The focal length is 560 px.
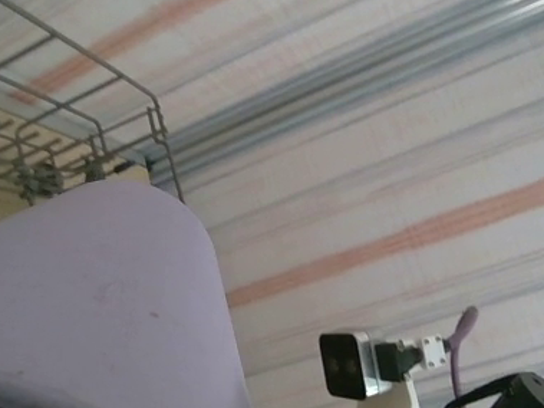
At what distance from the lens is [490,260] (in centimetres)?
77.2

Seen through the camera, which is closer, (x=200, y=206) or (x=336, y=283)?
(x=336, y=283)

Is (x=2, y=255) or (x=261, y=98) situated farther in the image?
(x=261, y=98)

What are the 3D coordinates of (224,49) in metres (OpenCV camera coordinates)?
(-0.060, -0.191, 0.712)

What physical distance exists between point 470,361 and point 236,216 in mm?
404

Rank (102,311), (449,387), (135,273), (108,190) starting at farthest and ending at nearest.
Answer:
1. (449,387)
2. (108,190)
3. (135,273)
4. (102,311)

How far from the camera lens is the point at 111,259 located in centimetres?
9.9

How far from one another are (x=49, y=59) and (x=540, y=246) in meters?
0.655

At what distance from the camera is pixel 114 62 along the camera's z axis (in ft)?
2.172

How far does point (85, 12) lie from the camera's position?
0.564m

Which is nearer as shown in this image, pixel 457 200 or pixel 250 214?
pixel 457 200

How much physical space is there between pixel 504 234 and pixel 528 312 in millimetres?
108

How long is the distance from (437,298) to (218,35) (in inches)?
17.97

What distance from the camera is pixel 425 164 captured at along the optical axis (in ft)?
2.677

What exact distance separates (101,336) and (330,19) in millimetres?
703

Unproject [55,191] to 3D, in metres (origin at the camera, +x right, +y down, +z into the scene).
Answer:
(-0.223, -0.012, 0.569)

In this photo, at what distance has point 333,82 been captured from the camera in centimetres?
85.0

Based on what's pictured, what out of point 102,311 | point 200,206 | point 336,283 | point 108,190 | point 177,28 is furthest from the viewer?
point 200,206

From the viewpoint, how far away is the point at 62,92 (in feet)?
2.233

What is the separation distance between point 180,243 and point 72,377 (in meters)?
0.074

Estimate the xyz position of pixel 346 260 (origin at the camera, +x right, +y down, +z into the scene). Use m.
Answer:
(0.110, 0.085, 0.830)

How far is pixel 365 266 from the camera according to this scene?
0.821 m

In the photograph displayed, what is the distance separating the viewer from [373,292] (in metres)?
0.811
